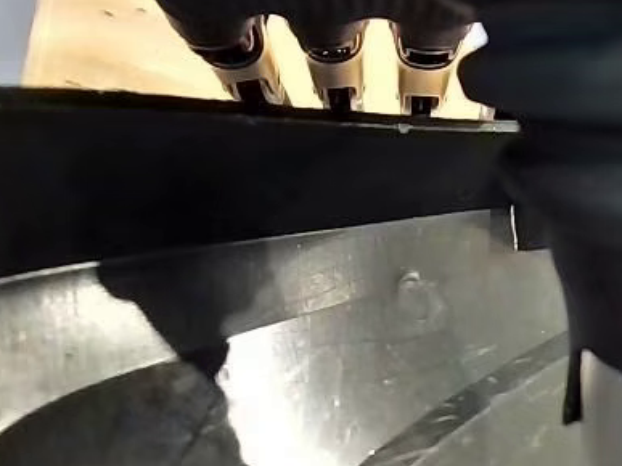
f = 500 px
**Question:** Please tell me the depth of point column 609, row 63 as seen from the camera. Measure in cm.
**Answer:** 4.7 centimeters

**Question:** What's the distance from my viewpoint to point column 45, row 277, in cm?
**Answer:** 13.5 centimeters

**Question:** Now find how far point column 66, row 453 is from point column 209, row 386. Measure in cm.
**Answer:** 3.5 centimeters

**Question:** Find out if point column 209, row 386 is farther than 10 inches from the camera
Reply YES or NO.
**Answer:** NO

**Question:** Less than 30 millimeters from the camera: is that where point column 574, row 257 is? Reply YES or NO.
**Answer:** NO

